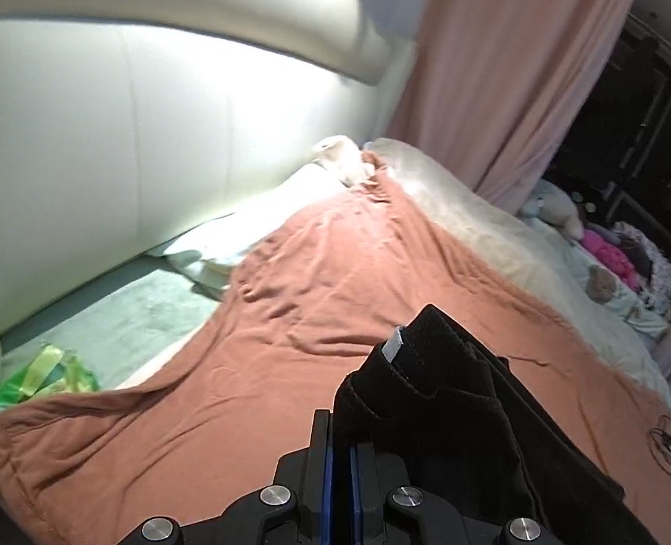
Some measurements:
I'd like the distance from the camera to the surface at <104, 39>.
roughly 13.0 inches

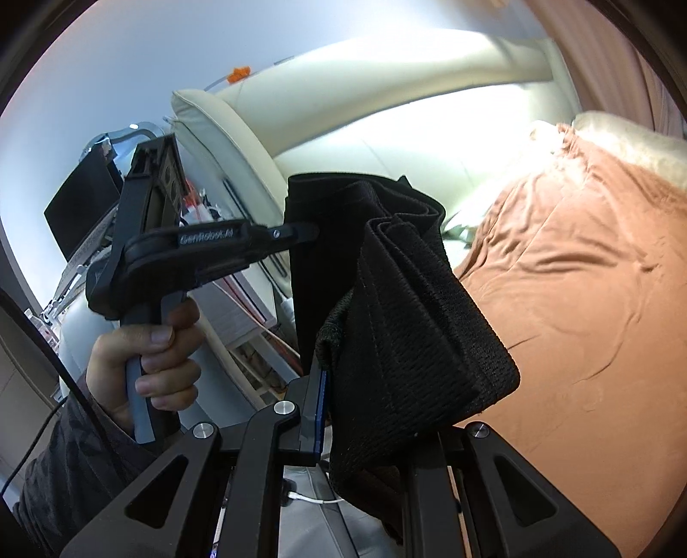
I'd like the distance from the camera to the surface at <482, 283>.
roughly 17.1 inches

